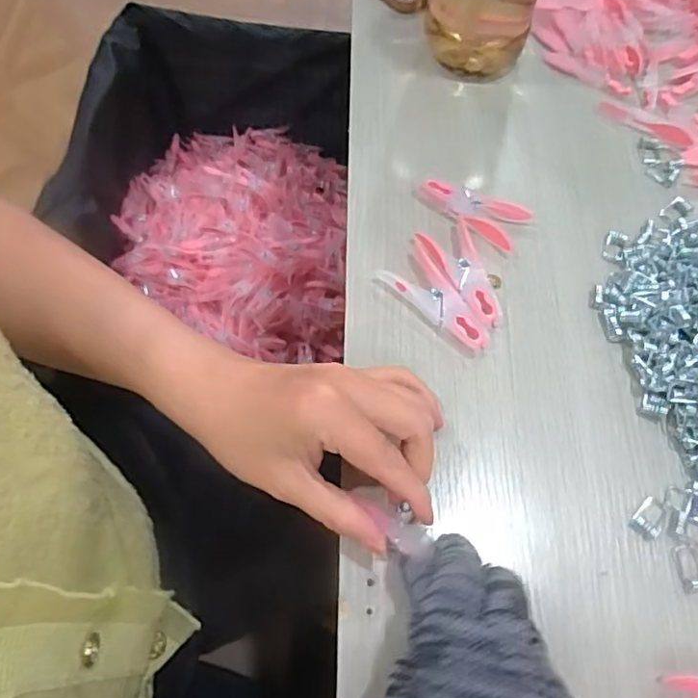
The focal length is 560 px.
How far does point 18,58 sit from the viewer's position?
157.5 centimetres

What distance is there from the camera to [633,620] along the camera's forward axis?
0.27 m

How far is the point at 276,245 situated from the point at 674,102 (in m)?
0.57

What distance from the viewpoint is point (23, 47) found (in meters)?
1.57

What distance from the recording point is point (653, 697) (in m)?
0.26

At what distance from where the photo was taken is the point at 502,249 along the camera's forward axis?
0.37 meters

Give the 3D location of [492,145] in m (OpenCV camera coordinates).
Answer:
(0.111, -0.154, 0.423)

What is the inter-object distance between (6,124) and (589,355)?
1.74 m

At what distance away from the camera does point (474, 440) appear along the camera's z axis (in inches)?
12.43

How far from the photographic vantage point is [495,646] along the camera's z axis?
206 mm

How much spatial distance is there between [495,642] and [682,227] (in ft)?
1.04

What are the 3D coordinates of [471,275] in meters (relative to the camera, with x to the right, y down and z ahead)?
(0.080, -0.046, 0.354)

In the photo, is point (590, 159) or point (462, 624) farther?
point (590, 159)

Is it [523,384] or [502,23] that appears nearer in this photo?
[523,384]

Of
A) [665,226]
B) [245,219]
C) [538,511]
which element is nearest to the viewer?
[538,511]

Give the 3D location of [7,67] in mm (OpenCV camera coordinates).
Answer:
(-876, -730, 1583)

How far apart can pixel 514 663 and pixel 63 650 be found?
7.41 inches

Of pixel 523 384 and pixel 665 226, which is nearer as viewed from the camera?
pixel 523 384

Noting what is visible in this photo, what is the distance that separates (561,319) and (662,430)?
0.09m

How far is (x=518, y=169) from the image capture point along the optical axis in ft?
1.35

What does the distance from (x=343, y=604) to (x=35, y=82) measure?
173.3 cm

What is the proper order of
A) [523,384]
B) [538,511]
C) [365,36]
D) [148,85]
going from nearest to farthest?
[538,511] → [523,384] → [365,36] → [148,85]

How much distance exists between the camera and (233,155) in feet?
3.76
